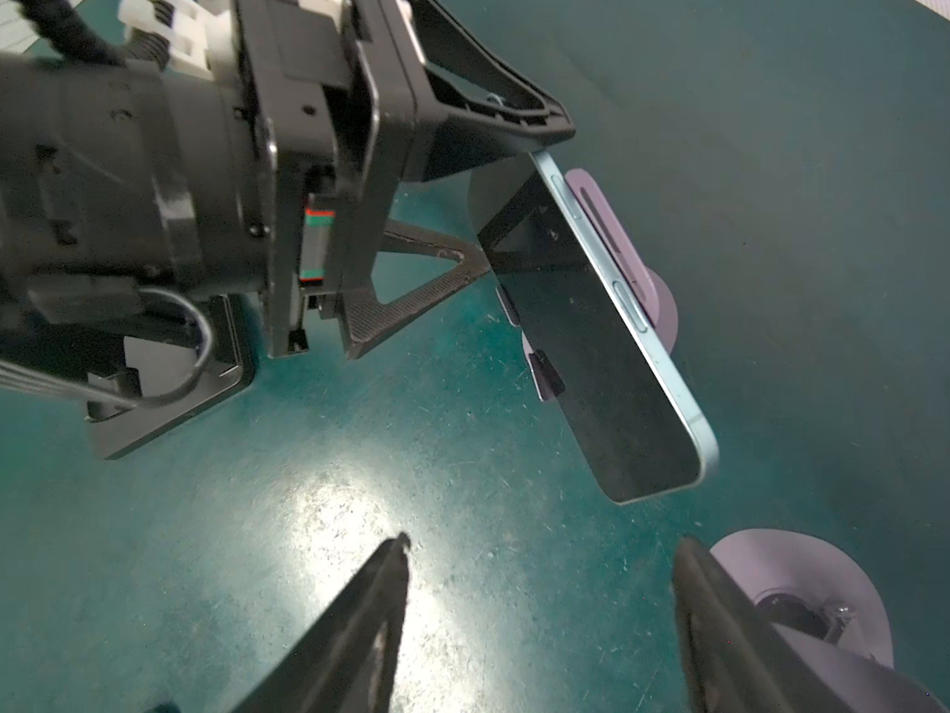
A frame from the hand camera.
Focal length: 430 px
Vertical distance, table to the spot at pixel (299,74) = 173 millimeters
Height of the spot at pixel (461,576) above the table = 0 millimeters
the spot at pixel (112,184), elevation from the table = 177 millimeters
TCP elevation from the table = 137 millimeters
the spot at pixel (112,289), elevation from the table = 167 millimeters
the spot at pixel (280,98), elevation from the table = 176 millimeters
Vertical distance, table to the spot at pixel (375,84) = 174 millimeters
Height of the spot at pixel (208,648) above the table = 0 millimeters
